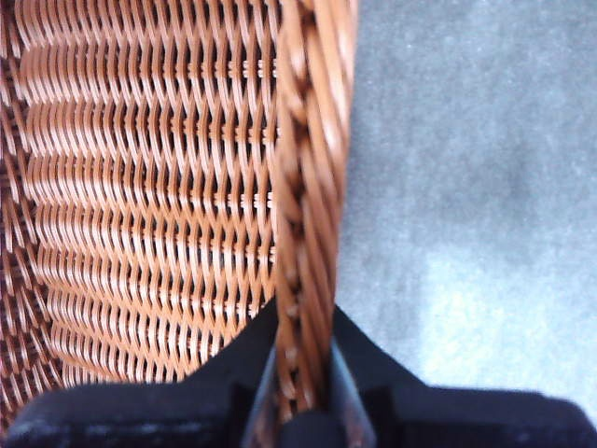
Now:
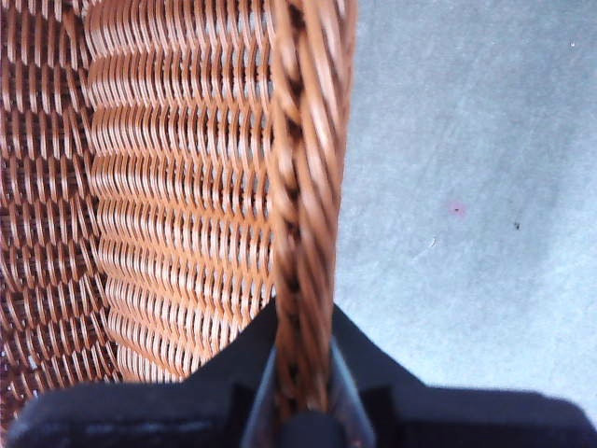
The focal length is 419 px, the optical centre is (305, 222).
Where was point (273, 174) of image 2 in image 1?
moved
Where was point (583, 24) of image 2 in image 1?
out of view
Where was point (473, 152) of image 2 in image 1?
[448, 315]
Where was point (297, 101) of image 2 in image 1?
moved
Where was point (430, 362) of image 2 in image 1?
out of view
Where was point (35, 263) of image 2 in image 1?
out of view
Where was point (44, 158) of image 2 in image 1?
out of view
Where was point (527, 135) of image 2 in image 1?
[545, 279]
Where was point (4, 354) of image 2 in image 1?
out of view
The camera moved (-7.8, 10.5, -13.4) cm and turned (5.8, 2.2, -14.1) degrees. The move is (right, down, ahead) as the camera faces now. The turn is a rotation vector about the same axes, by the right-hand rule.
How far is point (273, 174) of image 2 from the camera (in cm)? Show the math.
Match in image 1: it moved, so can't triangulate
Depth by eye ≈ 9.4 cm
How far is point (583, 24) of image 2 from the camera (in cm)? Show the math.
Match in image 1: out of view, so can't triangulate
Depth by eye ≈ 25.4 cm
